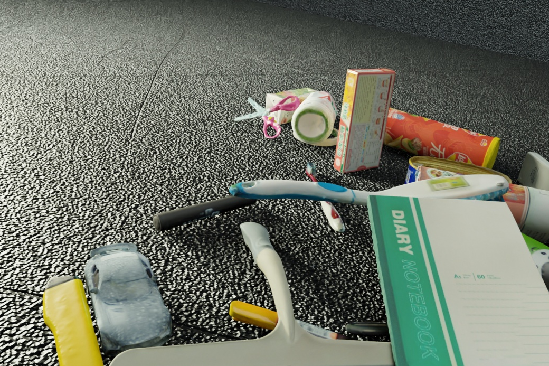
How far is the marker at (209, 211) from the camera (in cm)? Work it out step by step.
Opposite edges: (153, 225), (255, 199)
Actual size across the view ≈ 12.3 cm
Apparent size = √((255 − 153)² + (225 − 199)²) = 105 px
Focal length ≈ 480 px
Distance = focal length × actual size ÷ apparent size = 480 × 12.3 ÷ 105 = 56.2 cm
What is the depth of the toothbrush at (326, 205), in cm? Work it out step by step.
Opposite edges: (307, 164), (341, 232)
Actual size across the view ≈ 10.3 cm
Apparent size = √((341 − 307)² + (232 − 164)²) = 76 px
Distance = focal length × actual size ÷ apparent size = 480 × 10.3 ÷ 76 = 65.1 cm
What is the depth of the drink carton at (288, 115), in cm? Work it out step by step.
Opposite edges: (265, 99), (315, 91)
Actual size across the view ≈ 9.9 cm
Apparent size = √((315 − 265)² + (99 − 91)²) = 51 px
Distance = focal length × actual size ÷ apparent size = 480 × 9.9 ÷ 51 = 93.2 cm
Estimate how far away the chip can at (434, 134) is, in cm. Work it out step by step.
Opposite edges: (386, 126), (496, 157)
Actual size across the view ≈ 20.1 cm
Apparent size = √((496 − 386)² + (157 − 126)²) = 114 px
Distance = focal length × actual size ÷ apparent size = 480 × 20.1 ÷ 114 = 84.6 cm
